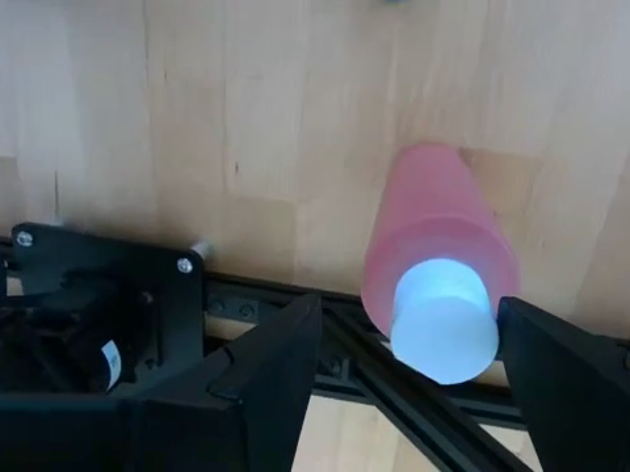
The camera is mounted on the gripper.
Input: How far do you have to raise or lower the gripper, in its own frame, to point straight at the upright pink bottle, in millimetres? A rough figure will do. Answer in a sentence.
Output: Move 9 mm up.
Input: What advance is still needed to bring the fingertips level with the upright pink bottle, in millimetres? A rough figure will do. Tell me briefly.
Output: Roughly 17 mm ahead of the tips.
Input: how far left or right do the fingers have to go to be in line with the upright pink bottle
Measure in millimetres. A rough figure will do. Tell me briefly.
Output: 10 mm to the right, roughly.
